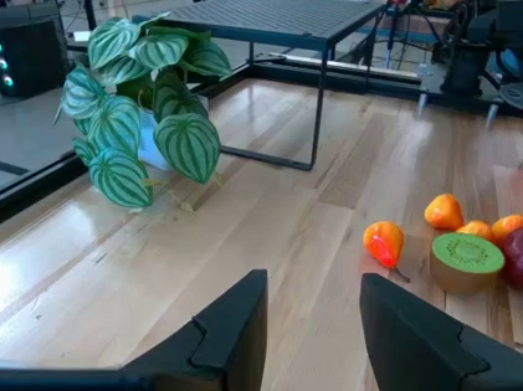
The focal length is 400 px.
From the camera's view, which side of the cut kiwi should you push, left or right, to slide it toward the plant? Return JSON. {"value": "right"}
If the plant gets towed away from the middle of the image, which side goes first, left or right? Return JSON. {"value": "left"}
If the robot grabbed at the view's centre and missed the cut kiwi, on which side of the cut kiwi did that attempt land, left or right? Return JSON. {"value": "left"}
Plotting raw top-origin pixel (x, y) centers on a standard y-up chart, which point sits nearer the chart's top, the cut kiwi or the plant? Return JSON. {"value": "the cut kiwi"}
